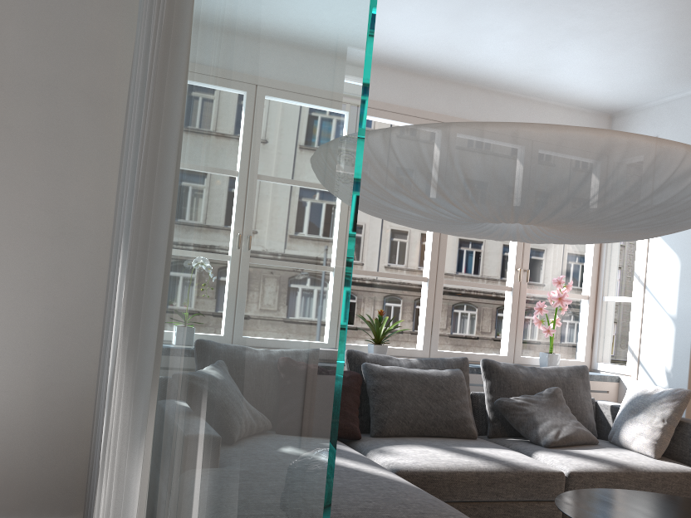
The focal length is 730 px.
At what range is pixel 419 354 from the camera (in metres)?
5.04

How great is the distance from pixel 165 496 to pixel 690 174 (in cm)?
165

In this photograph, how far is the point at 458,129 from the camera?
197 cm

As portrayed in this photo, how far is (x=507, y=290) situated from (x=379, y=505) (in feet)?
9.97

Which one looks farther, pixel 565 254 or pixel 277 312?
pixel 565 254

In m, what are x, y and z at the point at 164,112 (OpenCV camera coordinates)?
(-0.45, -0.36, 1.83)

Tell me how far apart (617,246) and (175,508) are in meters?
31.4

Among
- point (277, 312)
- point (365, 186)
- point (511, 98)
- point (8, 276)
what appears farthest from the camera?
point (511, 98)

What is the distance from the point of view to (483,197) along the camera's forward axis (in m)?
2.14

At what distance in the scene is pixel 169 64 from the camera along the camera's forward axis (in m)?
1.85

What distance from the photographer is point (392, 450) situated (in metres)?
3.64

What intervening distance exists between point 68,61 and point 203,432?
250cm

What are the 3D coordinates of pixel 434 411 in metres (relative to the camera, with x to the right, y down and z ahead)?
(0.50, 0.86, 4.11)

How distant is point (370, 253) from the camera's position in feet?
182

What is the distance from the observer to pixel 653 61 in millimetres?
4498

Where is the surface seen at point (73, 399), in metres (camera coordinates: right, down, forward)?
(-1.25, 0.65, 3.38)

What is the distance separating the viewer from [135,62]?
2.98 metres

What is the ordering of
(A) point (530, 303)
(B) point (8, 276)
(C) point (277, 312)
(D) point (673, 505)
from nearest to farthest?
(C) point (277, 312), (D) point (673, 505), (B) point (8, 276), (A) point (530, 303)

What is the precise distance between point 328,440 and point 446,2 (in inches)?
141

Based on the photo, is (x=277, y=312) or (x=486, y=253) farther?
(x=486, y=253)

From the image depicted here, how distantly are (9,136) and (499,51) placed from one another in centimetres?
285

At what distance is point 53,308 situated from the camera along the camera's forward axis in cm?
336

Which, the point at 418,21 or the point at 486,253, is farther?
the point at 486,253
